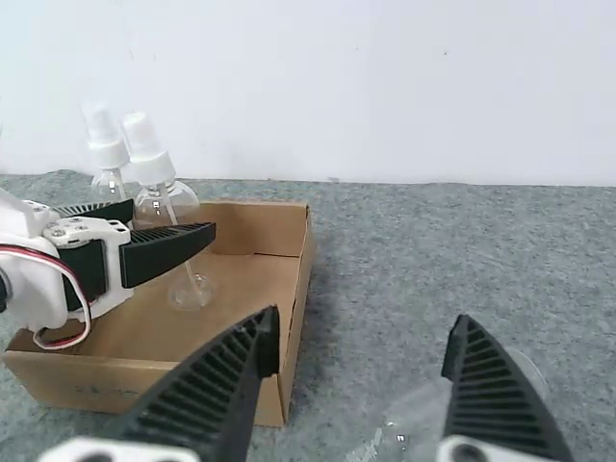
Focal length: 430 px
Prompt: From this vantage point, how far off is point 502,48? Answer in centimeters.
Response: Around 48.2 cm.

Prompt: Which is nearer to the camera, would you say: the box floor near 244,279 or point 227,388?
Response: Point 227,388.

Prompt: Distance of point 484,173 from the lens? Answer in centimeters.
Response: Around 58.2 cm.

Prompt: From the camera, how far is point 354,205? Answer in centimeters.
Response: Around 53.6 cm.

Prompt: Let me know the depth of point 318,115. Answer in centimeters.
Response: Around 55.1 cm.

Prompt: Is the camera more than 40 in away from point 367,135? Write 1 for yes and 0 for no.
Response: 0

